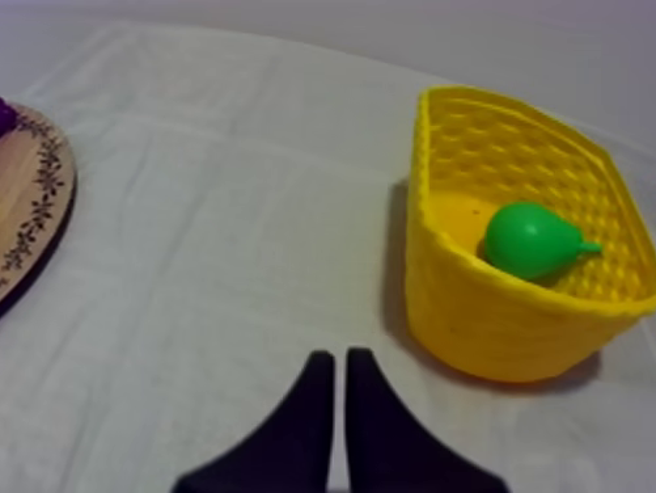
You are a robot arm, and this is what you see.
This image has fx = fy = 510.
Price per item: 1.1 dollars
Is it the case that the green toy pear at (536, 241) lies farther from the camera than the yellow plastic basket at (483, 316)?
yes
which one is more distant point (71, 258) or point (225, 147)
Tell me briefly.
Point (225, 147), I'd say.
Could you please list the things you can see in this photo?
There is a yellow basket with a green pear-shaped object inside, part of a round wooden board with a leafy pattern and a purple item on it, a white cloth, and dark gripper fingers.
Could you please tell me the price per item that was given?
The price per item is 1.1 dollars.
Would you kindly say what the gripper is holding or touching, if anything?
Nothing at all
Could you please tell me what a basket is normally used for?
A basket is normally used for holding, storing or carrying things.
